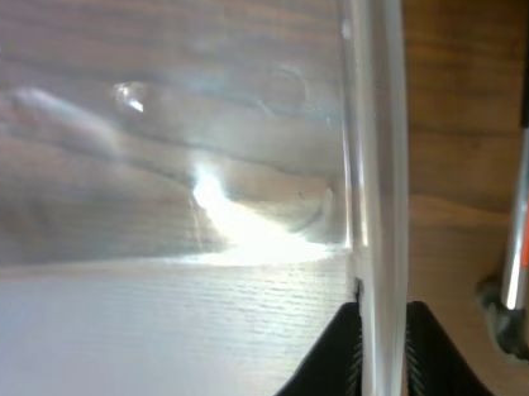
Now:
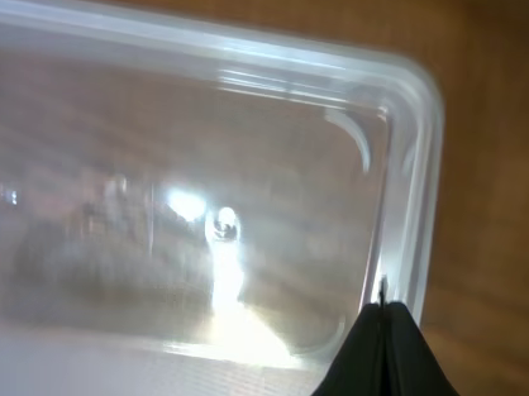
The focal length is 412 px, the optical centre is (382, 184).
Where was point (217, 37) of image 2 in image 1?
out of view
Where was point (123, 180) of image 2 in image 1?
out of view
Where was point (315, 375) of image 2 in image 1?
[221, 264]
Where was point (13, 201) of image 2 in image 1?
out of view
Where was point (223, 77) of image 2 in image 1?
out of view
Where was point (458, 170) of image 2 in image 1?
out of view
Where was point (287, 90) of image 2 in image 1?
out of view
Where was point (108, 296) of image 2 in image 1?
out of view
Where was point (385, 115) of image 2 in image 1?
out of view
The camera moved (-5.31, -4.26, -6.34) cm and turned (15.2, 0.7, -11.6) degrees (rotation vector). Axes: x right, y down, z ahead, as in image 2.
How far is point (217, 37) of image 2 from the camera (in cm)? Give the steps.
In image 1: out of view, so can't triangulate
Depth by eye ≈ 21.9 cm
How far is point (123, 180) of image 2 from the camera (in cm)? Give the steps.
In image 1: out of view, so can't triangulate
Depth by eye ≈ 23.1 cm
